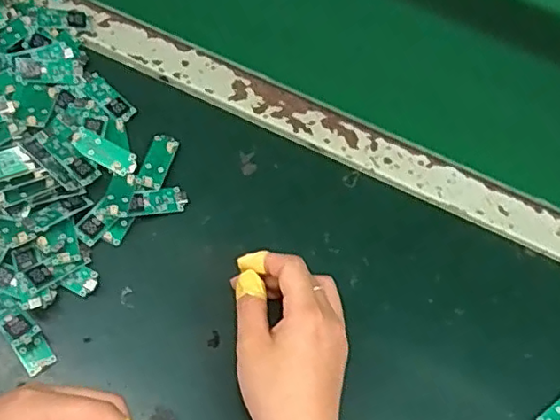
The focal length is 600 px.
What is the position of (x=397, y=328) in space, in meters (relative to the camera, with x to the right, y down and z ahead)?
(0.080, 0.082, 0.428)

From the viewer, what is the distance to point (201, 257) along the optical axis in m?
0.422

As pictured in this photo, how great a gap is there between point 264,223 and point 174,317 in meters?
0.096

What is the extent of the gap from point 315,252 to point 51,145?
0.207 metres

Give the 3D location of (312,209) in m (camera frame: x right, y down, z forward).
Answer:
(0.023, 0.000, 0.454)

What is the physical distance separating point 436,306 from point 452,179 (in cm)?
11.2

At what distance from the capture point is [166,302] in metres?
0.405

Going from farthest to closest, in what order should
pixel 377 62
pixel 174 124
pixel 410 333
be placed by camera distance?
pixel 377 62
pixel 174 124
pixel 410 333

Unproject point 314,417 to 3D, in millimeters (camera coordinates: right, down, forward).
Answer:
(18, 115, 335)

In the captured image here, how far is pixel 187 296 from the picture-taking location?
40.9cm

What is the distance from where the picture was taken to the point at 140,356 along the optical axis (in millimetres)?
385

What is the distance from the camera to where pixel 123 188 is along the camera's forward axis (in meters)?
0.426

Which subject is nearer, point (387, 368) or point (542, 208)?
point (387, 368)

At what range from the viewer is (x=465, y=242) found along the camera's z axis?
473 millimetres

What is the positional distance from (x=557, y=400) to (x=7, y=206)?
39.1 cm

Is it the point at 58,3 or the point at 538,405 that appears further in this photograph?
the point at 58,3

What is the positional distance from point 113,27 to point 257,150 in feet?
0.562

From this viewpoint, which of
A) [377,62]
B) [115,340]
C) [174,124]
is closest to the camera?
[115,340]

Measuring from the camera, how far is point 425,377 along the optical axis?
0.415 m

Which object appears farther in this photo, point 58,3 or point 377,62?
point 377,62

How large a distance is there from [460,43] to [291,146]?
0.218 metres

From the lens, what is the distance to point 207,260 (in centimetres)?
42.2

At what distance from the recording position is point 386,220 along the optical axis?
18.33 inches
